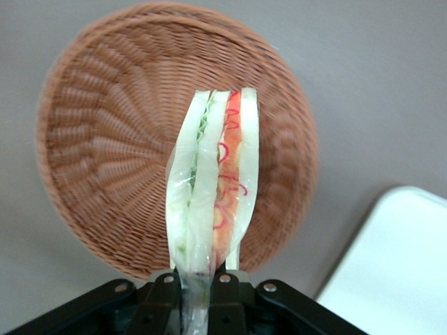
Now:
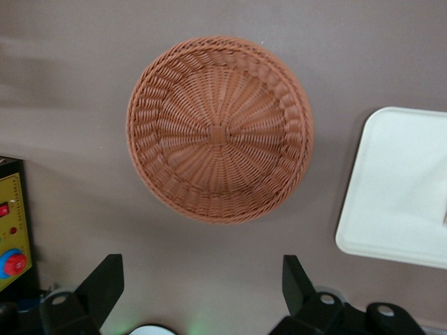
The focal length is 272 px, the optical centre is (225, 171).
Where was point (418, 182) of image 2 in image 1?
[422, 294]
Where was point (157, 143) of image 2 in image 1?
[87, 141]
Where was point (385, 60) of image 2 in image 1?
[428, 124]
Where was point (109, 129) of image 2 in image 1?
[27, 101]
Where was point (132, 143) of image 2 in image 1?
[43, 131]
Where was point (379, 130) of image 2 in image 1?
[393, 214]
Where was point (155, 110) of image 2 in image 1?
[97, 94]
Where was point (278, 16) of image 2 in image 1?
[306, 19]
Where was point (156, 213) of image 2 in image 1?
[64, 235]
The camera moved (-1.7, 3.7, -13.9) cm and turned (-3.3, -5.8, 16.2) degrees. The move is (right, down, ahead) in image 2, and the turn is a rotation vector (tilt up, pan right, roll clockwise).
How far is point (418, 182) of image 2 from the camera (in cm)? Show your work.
Match in image 1: (422, 294)
Lens distortion: small
Corrected for the turn = (422, 294) rotated by (3.3, 5.8, -16.2) degrees = (490, 218)
Shift in x = 490 - 418 = 72 px
Pixels from centre = 490 - 225 = 265 px
Depth = (focal length × move right - pixels from centre × move ahead) / shift = (272 × (-1.7) - 265 × (-13.9)) / 72 = (-462.4 - (-3683.5)) / 72 = 3221.1 / 72 = 44.7 cm
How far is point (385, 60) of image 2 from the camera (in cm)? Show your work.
Match in image 1: (428, 124)
Lens distortion: small
Corrected for the turn = (428, 124) rotated by (3.3, 5.8, -16.2) degrees = (452, 38)
Shift in x = 452 - 385 = 67 px
Pixels from centre = 452 - 225 = 227 px
Depth = (focal length × move right - pixels from centre × move ahead) / shift = (272 × (-1.7) - 227 × (-13.9)) / 67 = (-462.4 - (-3155.3)) / 67 = 2692.9 / 67 = 40.2 cm
